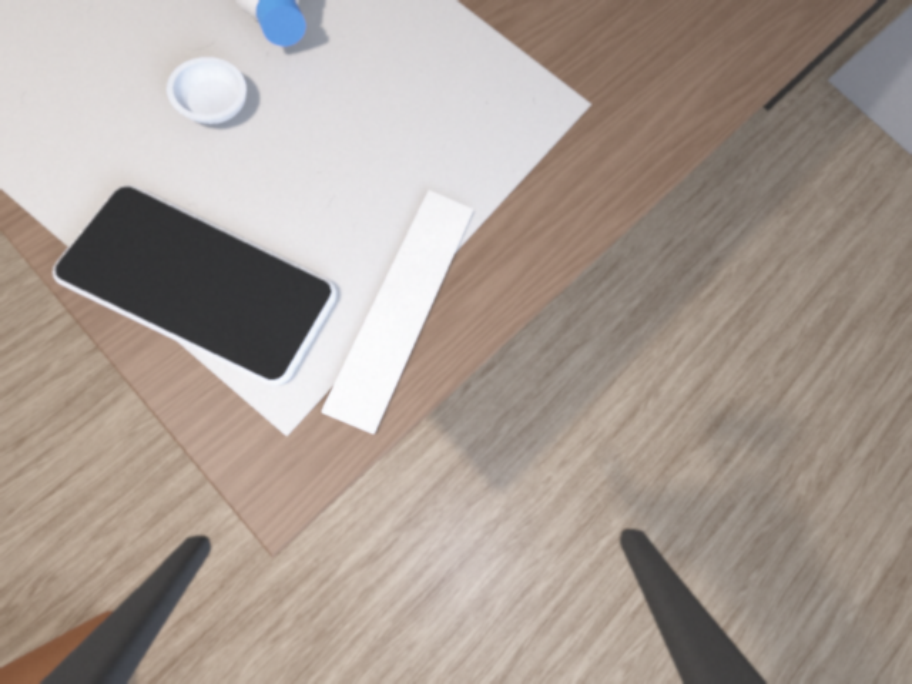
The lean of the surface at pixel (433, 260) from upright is 90 degrees.
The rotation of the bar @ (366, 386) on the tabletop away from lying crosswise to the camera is 68 degrees.
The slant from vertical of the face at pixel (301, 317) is 90 degrees.
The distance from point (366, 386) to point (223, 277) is 11cm.
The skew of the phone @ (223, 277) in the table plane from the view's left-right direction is 25 degrees.
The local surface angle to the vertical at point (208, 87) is 89 degrees.
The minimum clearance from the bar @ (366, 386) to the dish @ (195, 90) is 14cm.
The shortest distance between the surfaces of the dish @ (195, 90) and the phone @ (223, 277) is 6cm.
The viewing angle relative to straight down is 16 degrees.
